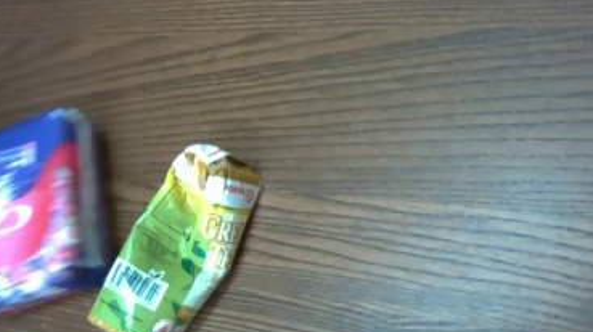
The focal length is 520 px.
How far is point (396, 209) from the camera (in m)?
0.338
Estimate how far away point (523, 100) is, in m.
0.327
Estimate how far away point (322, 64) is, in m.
0.370
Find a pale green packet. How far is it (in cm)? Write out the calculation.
Location: (172, 265)
Edge pixels: (135, 223), (222, 275)
Size in pixels = sqrt((222 - 135)**2 + (275 - 223)**2) = 101 px
Actual size ~ 6.4 cm
Distance from the camera = focal length * actual size / size in pixels = 520 * 6.4 / 101 = 33.0 cm
